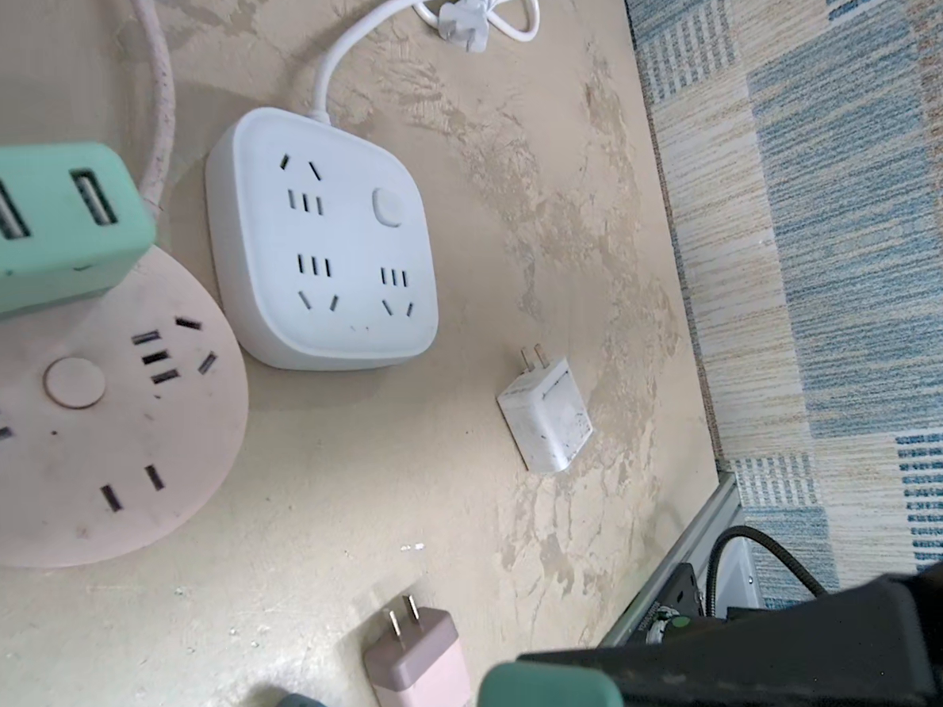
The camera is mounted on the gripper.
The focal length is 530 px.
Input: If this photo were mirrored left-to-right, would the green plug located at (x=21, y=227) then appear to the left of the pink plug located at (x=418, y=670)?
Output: no
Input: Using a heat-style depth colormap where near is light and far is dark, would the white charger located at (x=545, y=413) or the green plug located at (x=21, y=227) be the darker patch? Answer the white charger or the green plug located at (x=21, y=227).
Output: the white charger
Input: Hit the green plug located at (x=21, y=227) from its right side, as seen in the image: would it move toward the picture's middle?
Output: no
